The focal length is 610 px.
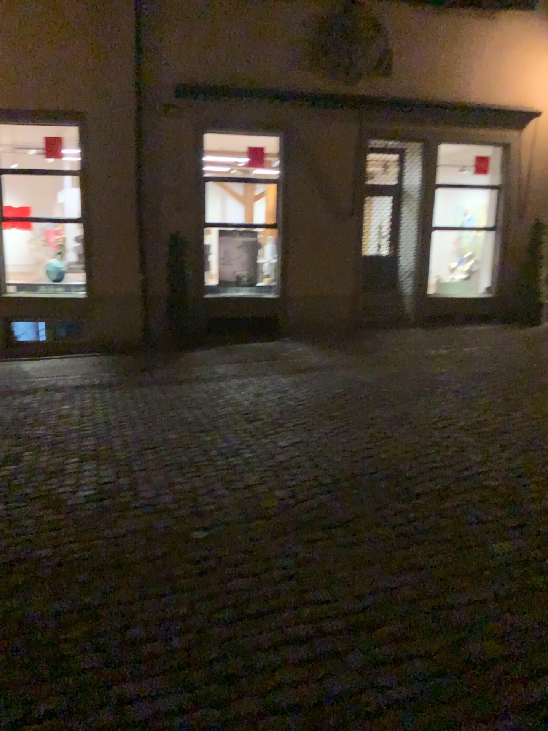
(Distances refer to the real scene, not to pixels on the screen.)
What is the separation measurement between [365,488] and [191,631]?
1.90 meters

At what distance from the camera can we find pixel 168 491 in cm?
425

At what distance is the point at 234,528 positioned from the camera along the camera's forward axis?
361 centimetres

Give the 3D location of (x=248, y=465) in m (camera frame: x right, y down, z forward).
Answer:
(-0.19, 0.84, 4.73)

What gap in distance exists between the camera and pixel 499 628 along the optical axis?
2.54 metres

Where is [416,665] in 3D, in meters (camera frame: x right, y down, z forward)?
(0.55, 1.18, 2.33)

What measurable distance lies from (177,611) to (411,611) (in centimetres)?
106

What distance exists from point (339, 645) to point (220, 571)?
84 cm

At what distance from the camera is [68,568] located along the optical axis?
3.24 metres

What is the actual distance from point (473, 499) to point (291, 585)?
5.15ft

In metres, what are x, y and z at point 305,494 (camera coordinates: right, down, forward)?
(0.22, 0.93, 4.12)

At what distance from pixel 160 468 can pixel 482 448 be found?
2.60 meters

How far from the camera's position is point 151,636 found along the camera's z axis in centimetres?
258

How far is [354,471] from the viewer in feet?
15.0

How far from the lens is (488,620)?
8.53 ft

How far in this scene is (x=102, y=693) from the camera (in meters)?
2.23

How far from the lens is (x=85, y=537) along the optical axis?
359 centimetres
